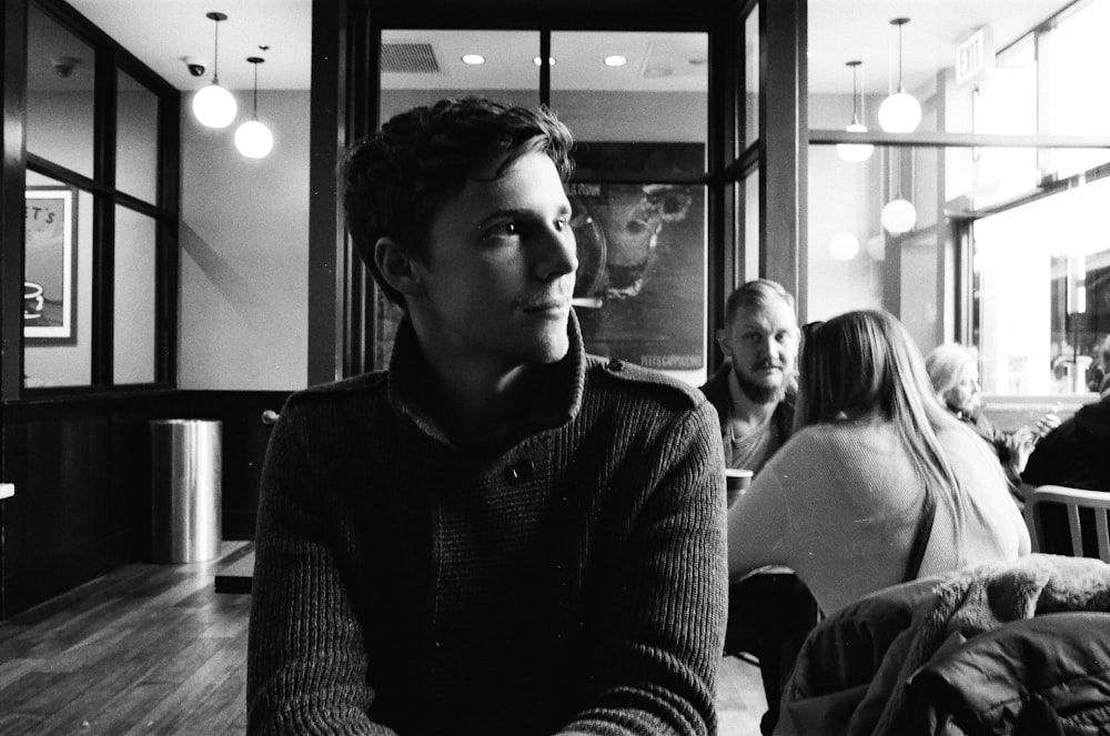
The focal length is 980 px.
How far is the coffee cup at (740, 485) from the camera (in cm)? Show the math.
Endpoints: (730, 468), (730, 507)
True span ~ 8.5 cm
Span in the image = 507 - 468 = 39 px
Distance = focal length * true span / span in the image = 980 * 8.5 / 39 = 213.6 cm
